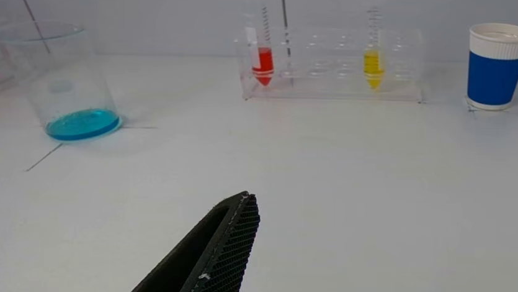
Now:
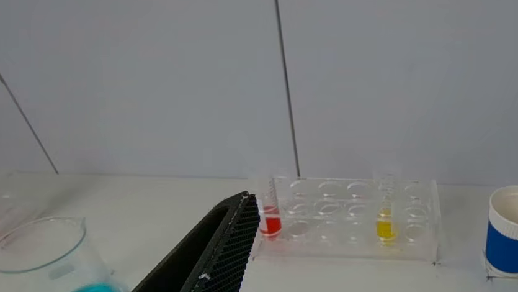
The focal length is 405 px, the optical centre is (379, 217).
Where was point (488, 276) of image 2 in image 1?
[470, 110]
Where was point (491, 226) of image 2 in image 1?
[470, 55]
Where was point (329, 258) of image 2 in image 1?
[320, 99]
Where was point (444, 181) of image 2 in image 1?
[428, 57]
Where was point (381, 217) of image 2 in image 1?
[369, 47]
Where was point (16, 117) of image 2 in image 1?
out of view
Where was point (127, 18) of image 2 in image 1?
out of view
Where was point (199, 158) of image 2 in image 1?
[192, 33]
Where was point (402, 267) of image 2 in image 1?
[389, 104]
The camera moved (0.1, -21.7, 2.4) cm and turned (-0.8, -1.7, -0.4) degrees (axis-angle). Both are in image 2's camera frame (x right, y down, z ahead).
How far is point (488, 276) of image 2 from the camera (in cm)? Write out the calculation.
Match in image 1: (470, 110)
Lens distortion: small
Without the rotation = (470, 110) rotated by (0.8, 1.7, 0.4) degrees = (484, 104)
Disparity in y = 104 − 276 = -172 px
Pixels from centre = 104 − 217 = -113 px
Depth = (focal length × move down − pixels from centre × move ahead) ÷ disparity = (405 × (-21.7) − (-113) × 2.4) ÷ (-172) = (-8788.5 − (-271.2)) ÷ (-172) = -8517.3 ÷ (-172) = 49.5 cm
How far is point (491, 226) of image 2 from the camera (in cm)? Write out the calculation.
Match in image 1: (470, 55)
Lens distortion: small
Without the rotation = (470, 55) rotated by (0.8, 1.7, 0.4) degrees = (484, 48)
Disparity in y = 48 − 226 = -178 px
Pixels from centre = 48 − 217 = -169 px
Depth = (focal length × move down − pixels from centre × move ahead) ÷ disparity = (405 × (-21.7) − (-169) × 2.4) ÷ (-178) = (-8788.5 − (-405.6)) ÷ (-178) = -8382.9 ÷ (-178) = 47.1 cm
